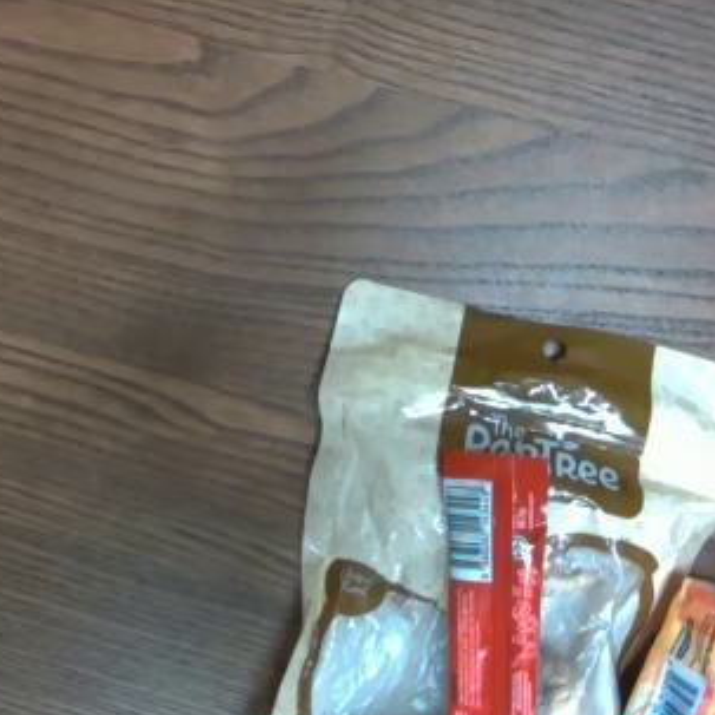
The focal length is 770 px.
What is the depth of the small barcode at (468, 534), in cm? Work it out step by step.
True size: about 3.2 cm
Endpoints: (468, 480), (468, 579)
Size in pixels = 579 - 480 = 99 px
Distance = focal length * true size / size in pixels = 770 * 3.2 / 99 = 24.9 cm
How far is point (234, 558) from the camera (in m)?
0.290
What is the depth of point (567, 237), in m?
0.275
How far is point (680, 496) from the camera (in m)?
0.258
